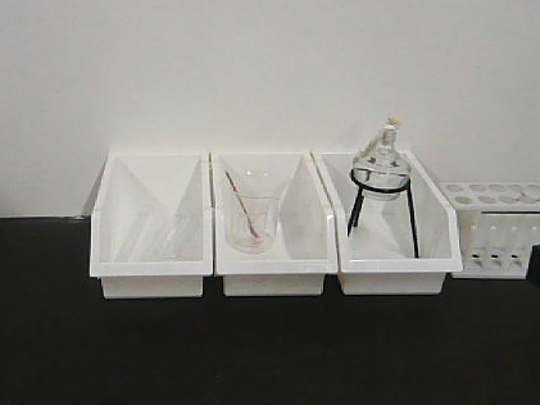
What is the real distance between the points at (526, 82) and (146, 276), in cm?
63.3
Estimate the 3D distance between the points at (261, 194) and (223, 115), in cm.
13.8
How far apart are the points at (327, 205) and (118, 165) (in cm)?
32.8
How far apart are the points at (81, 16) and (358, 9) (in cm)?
39.2
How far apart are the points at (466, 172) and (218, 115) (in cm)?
41.0
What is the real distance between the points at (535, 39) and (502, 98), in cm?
9.7
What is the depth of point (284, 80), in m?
0.934
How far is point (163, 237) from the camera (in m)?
0.964
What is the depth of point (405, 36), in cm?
91.6
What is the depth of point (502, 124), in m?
0.981
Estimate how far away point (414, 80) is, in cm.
94.2
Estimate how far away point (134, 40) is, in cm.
90.3
